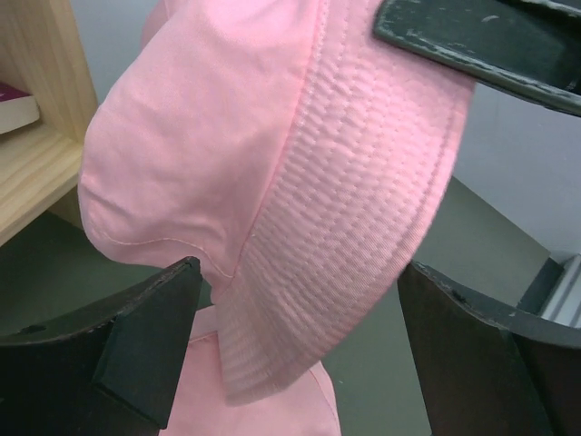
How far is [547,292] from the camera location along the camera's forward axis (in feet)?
2.080

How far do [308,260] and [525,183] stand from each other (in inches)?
28.38

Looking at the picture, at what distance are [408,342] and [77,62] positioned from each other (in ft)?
1.704

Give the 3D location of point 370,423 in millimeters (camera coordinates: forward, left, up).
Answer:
(449, -97, -262)

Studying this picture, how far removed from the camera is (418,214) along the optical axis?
12.1 cm

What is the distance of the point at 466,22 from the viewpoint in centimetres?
11.3

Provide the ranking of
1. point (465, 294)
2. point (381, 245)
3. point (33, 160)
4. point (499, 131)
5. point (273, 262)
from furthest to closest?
1. point (499, 131)
2. point (33, 160)
3. point (273, 262)
4. point (381, 245)
5. point (465, 294)

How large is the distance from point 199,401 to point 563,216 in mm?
738

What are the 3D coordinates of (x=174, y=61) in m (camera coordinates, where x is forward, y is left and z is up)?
(0.147, 0.050, 0.066)

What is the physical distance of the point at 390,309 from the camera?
55.0cm

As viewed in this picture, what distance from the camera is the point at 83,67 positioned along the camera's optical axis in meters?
0.279

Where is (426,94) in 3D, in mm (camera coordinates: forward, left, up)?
(121, -45, 43)

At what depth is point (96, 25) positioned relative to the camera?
514 mm

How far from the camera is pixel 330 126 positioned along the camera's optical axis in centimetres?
12.7

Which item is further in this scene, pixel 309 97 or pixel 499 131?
pixel 499 131

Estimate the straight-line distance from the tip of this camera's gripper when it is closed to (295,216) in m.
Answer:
0.024

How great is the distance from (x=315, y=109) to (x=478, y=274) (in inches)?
23.81

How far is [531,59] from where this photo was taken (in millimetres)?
112

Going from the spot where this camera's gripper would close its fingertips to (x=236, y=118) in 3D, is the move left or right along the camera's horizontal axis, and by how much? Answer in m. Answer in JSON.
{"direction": "left", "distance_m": 0.024}

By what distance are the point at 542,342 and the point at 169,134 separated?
144 millimetres

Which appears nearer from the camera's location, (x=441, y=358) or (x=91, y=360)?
(x=91, y=360)

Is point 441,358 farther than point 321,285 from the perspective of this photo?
No

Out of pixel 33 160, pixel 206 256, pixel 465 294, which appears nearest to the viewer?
pixel 465 294

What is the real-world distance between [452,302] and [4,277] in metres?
0.566

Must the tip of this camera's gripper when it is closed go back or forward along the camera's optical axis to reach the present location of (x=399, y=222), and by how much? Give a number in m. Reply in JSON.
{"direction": "back", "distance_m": 0.026}

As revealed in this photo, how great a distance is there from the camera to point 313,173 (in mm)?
131

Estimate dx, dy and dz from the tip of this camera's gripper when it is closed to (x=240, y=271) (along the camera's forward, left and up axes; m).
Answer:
(0.013, 0.026, -0.005)
